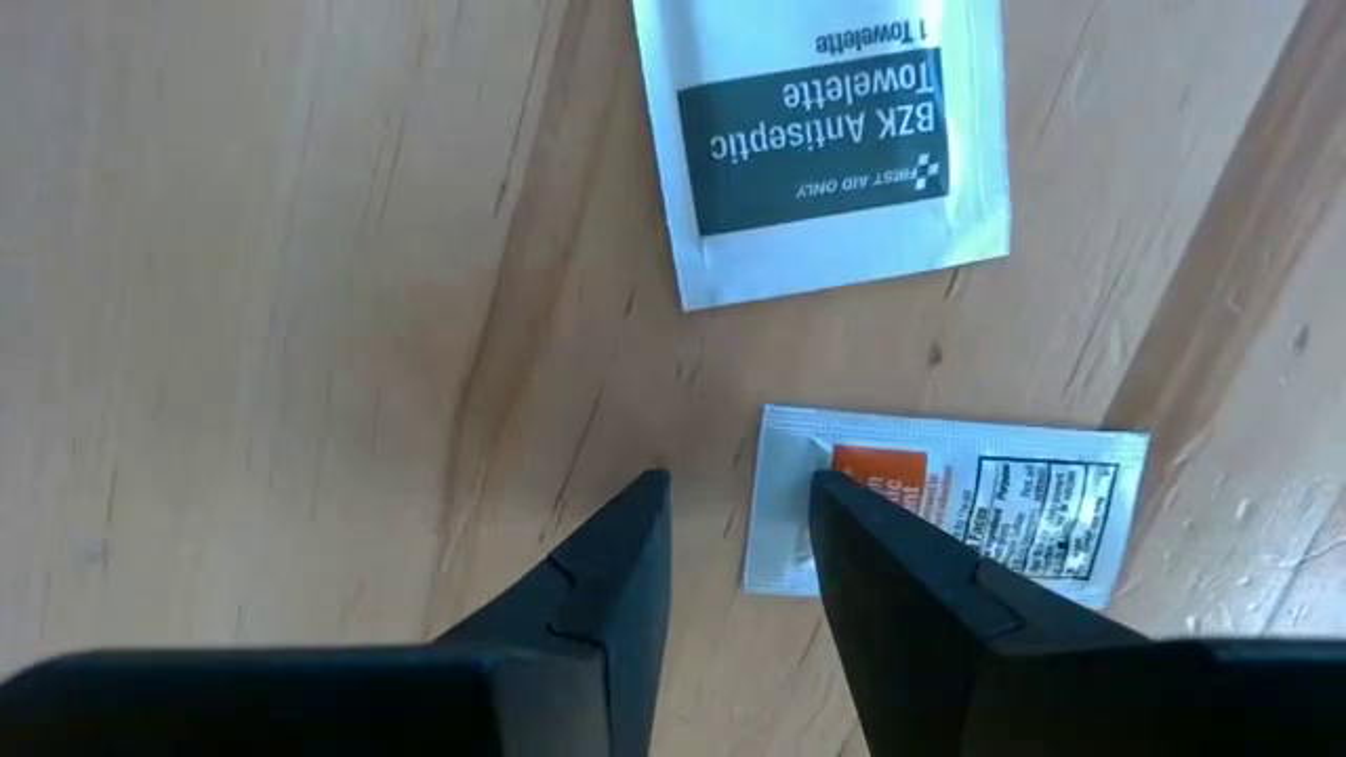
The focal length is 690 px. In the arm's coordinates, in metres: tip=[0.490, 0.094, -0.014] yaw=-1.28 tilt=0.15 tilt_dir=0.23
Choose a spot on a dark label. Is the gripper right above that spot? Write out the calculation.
Dark label: pixel (814, 139)
Going straight down, the gripper lands at: (742, 497)
Offset right in the picture ≈ 0.006 m
Offset up in the picture ≈ 0.052 m
Picture right, in the arm's axes = (cos(yaw), sin(yaw)) = (cos(-1.28), sin(-1.28)) = (0.287, -0.958)
Picture up, in the arm's axes = (-sin(yaw), cos(yaw)) = (0.958, 0.287)
Move = offset right × picture right + offset up × picture up = 0.006 × (0.287, -0.958) + 0.052 × (0.958, 0.287) = (0.052, 0.009) m
Goal = tip + move = (0.490, 0.094) + (0.052, 0.009) = (0.542, 0.103) m
Distance to move = √(0.052² + 0.009²) = 0.053 m
Lined up (within 0.02 m)? 0.053 ≥ 0.02, so no
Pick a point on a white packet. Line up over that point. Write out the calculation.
White packet: pixel (829, 101)
Going straight down, the gripper lands at: (742, 497)
Offset right in the picture ≈ 0.008 m
Offset up in the picture ≈ 0.057 m
Picture right, in the arm's axes = (cos(yaw), sin(yaw)) = (cos(-1.28), sin(-1.28)) = (0.287, -0.958)
Picture up, in the arm's axes = (-sin(yaw), cos(yaw)) = (0.958, 0.287)
Move = offset right × picture right + offset up × picture up = 0.008 × (0.287, -0.958) + 0.057 × (0.958, 0.287) = (0.057, 0.009) m
Goal = tip + move = (0.490, 0.094) + (0.057, 0.009) = (0.547, 0.103) m
Distance to move = √(0.057² + 0.009²) = 0.058 m
Lined up before the move (within 0.02 m)? 0.058 ≥ 0.02, so no
